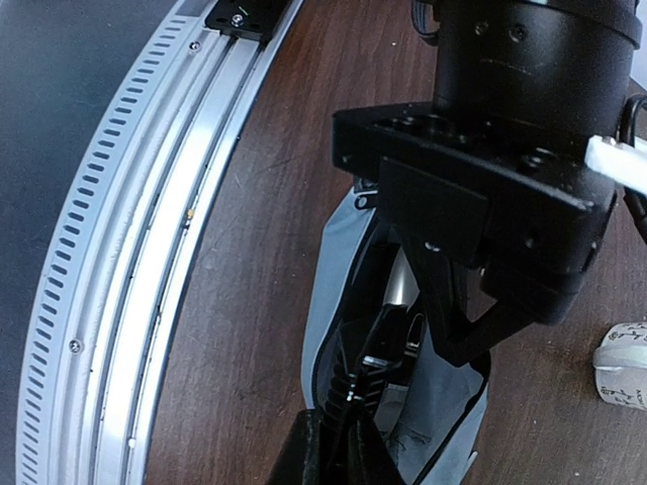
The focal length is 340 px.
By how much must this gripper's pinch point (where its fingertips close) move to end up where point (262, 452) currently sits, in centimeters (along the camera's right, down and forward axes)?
(-5.0, 10.0, 12.2)

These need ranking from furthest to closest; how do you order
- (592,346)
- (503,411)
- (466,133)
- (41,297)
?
1. (592,346)
2. (503,411)
3. (41,297)
4. (466,133)

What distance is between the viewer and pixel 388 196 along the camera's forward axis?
0.073 m

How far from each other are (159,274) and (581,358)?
1.273 ft

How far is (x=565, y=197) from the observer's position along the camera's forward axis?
0.147ft

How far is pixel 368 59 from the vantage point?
0.292 m

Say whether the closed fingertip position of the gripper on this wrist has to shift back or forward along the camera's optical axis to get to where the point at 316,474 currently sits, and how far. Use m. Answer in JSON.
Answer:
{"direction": "back", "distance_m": 0.032}

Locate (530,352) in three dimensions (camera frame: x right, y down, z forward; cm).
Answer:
(17.8, 9.9, 25.6)

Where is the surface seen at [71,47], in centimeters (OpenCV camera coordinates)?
(-27.3, -20.4, 25.2)

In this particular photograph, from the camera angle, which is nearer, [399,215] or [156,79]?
[399,215]

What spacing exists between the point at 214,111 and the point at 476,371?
0.854 feet

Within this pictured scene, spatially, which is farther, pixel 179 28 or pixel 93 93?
pixel 179 28

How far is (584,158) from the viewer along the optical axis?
0.198ft

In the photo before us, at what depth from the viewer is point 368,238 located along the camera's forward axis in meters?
0.154

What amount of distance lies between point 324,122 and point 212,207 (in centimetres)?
11.3

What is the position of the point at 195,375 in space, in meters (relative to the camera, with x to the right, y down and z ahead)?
(-0.095, 0.096, 0.220)

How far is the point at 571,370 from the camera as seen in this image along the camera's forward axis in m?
0.258

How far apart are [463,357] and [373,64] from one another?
0.884ft

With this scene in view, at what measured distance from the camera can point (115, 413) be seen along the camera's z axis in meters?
0.203

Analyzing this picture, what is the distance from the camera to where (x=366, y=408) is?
3.26 inches

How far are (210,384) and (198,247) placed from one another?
100 mm

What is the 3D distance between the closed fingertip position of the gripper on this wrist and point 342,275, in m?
0.073

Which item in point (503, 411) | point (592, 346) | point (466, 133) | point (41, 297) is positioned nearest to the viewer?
point (466, 133)

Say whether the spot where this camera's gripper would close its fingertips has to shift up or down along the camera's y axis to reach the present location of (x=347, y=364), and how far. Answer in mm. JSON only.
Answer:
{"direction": "up", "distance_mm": 21}

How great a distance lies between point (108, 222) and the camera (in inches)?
9.01

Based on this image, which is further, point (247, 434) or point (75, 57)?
point (75, 57)

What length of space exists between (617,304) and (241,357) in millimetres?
384
